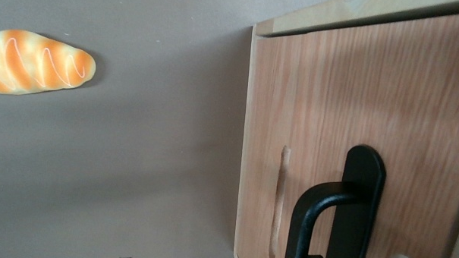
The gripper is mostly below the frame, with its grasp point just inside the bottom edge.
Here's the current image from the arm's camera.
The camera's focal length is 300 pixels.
### How far left or right should I steer the arm to line up with the handle located at (360, 188)?
1: right: 7 centimetres
2: left: 7 centimetres
1

### In the wrist camera's image, what's the vertical gap between the handle located at (360, 188) and the gripper's pointing direction?
1: up: 4 centimetres
2: down: 4 centimetres
1

